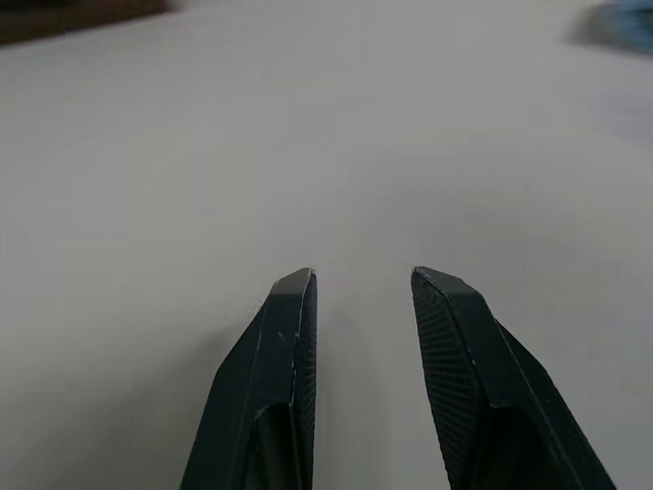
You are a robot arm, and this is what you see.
### For this image, determine the depth of pixel (482, 358). Tell me briefly.
6.4 centimeters.

### How far is pixel (296, 375) to pixel (280, 346)? Answer in a sentence.
They're about 0.6 centimeters apart.

### Is pixel (280, 346) out past 3 centimeters from the camera? (Y/N)
Y

### Give me the depth of pixel (429, 356). Tell me briefly.
About 8.1 centimeters from the camera.

### What depth would a depth sensor at the camera report for pixel (459, 412)? Tell me briefly.
Roughly 6.8 centimeters.

### Camera-to-pixel (237, 385) range? Answer in a sentence.
I'd estimate 6.3 centimeters.

